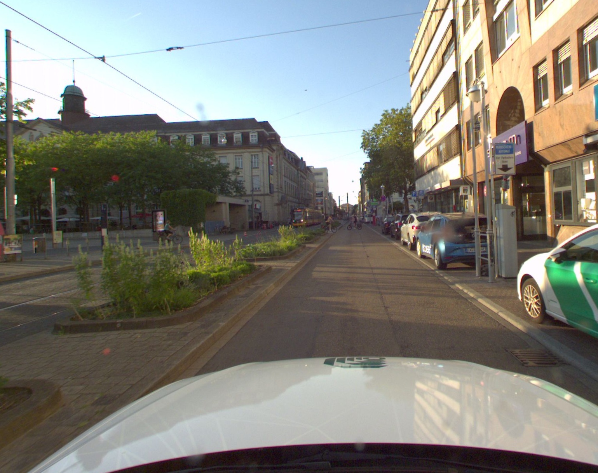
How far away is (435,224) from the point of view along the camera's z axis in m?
10.6

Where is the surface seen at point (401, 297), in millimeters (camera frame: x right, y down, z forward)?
(1972, 1132, 7010)

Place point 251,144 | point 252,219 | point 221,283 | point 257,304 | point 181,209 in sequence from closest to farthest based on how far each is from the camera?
point 257,304 → point 221,283 → point 181,209 → point 252,219 → point 251,144

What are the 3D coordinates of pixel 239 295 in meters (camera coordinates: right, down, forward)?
(-1.07, 1.08, 7.44)

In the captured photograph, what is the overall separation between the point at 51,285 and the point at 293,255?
7.21 meters

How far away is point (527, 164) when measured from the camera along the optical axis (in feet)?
52.6

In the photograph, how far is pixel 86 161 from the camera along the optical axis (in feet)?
147

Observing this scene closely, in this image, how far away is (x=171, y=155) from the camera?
49454 millimetres

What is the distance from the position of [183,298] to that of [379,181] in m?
49.3

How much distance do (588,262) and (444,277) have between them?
549 centimetres

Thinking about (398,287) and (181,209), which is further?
(181,209)

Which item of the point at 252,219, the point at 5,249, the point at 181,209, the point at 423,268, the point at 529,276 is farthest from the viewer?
the point at 252,219

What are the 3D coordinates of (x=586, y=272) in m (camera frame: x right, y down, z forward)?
(3.05, 0.38, 3.63)

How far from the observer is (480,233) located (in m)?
8.34

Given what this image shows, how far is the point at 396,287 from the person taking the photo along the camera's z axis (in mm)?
7898

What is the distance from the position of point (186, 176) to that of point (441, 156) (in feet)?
134

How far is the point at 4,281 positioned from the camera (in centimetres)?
1271

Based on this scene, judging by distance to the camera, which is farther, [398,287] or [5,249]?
[5,249]

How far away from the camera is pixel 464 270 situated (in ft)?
31.0

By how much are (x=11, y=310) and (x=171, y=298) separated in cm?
423

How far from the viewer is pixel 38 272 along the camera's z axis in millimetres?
13947

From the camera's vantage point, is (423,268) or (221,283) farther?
(423,268)

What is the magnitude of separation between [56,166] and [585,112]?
158 feet
